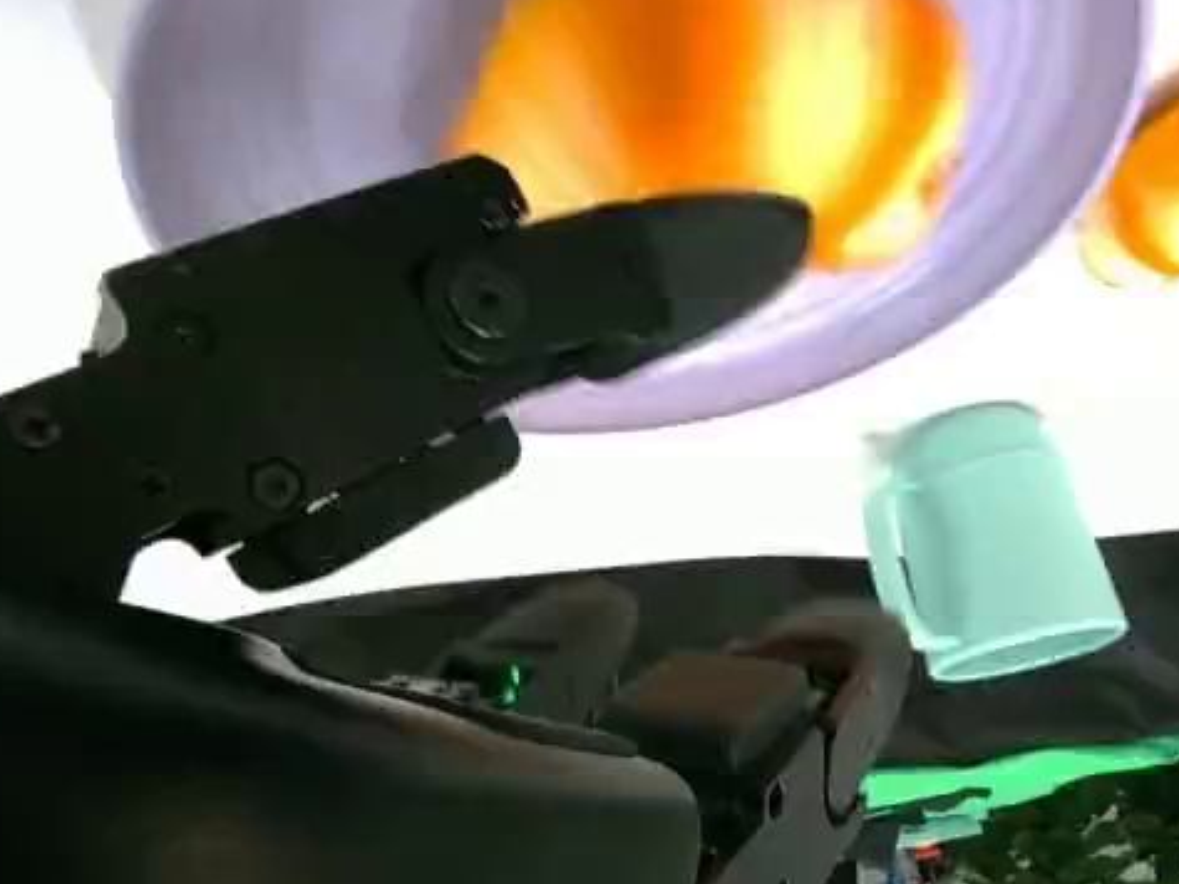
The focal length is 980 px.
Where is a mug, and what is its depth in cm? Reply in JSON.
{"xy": [991, 567], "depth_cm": 36.1}
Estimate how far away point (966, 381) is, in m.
0.360
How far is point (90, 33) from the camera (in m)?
0.164
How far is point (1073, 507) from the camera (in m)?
0.379
